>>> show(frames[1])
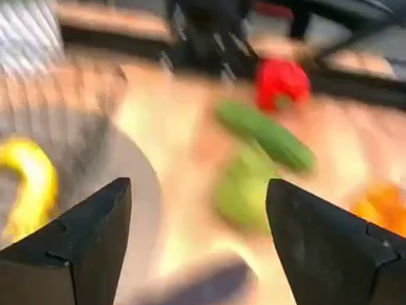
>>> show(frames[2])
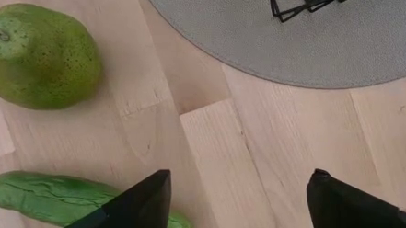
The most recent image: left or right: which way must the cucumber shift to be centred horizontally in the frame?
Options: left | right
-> right
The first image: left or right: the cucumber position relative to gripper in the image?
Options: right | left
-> right
